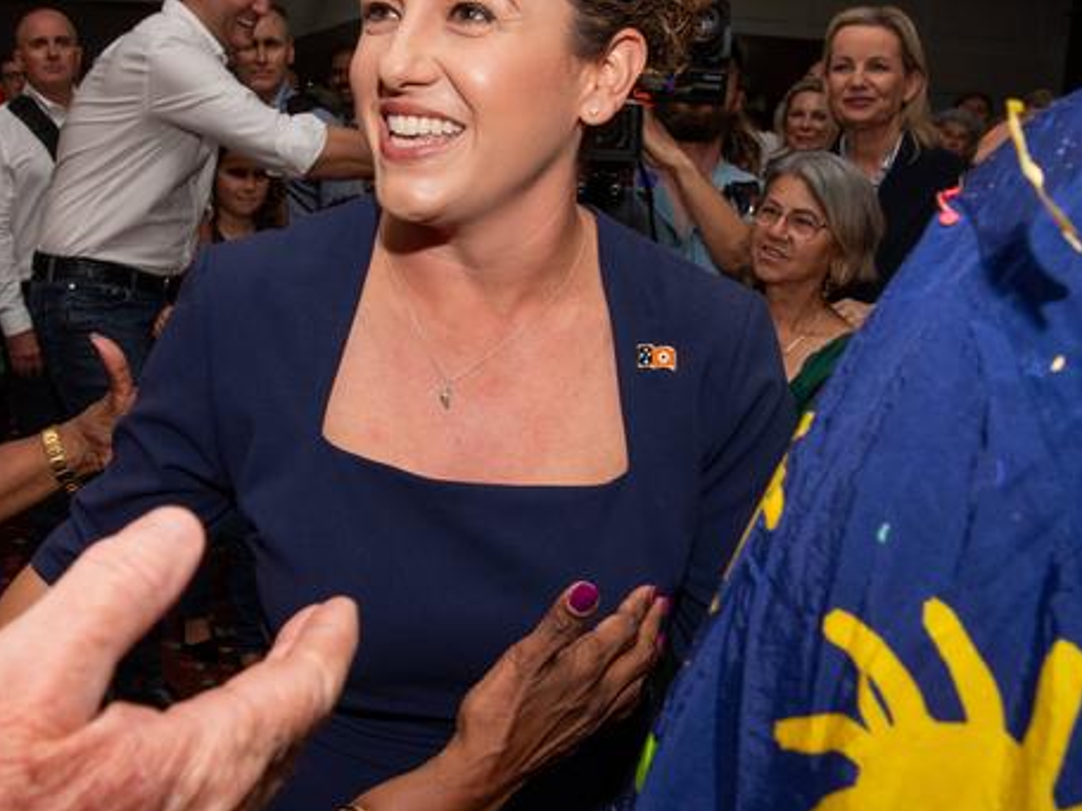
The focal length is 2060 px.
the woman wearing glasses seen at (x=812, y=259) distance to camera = 140.8 inches
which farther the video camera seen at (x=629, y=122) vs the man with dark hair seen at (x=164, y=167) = The man with dark hair
